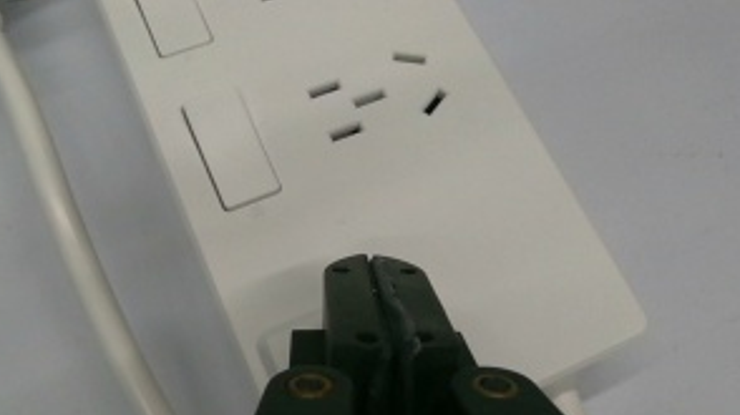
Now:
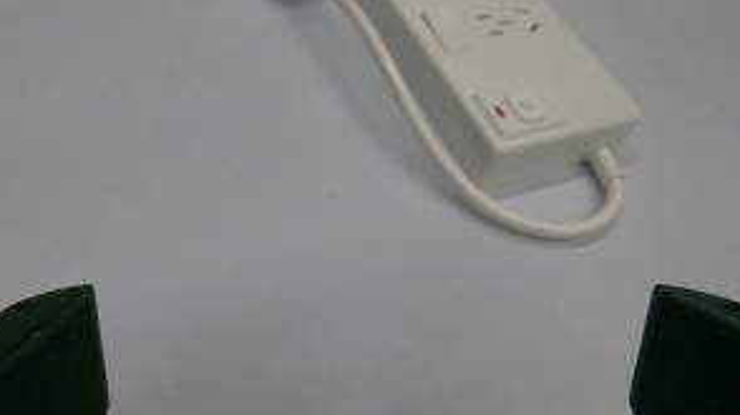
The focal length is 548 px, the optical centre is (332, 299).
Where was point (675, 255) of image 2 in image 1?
out of view
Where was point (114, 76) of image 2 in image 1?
out of view
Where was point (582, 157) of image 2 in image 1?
hidden
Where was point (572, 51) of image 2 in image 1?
[511, 162]
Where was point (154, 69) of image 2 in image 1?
out of view
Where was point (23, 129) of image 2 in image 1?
out of view
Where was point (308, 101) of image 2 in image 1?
out of view
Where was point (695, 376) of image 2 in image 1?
on the gripper
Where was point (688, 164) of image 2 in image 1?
out of view
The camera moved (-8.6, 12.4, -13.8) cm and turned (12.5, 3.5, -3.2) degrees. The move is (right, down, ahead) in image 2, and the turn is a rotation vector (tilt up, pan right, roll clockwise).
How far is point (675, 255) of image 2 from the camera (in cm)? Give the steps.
In image 1: out of view, so can't triangulate
Estimated depth ≈ 24.9 cm
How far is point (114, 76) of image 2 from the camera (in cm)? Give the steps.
In image 1: out of view, so can't triangulate
Estimated depth ≈ 25.9 cm
